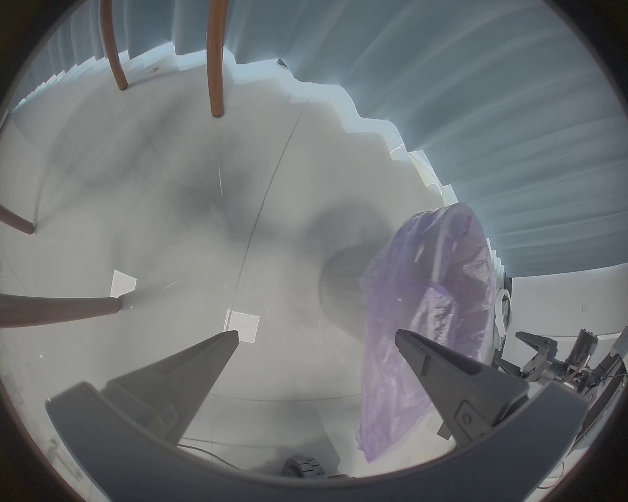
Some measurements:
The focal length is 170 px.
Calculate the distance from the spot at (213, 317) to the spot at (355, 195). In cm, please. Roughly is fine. 39 cm
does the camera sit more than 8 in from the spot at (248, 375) yes
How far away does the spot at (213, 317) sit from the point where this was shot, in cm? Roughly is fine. 25 cm
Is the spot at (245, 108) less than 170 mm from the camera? no
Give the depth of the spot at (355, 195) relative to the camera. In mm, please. 390 mm
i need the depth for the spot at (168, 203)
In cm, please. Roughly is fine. 23 cm
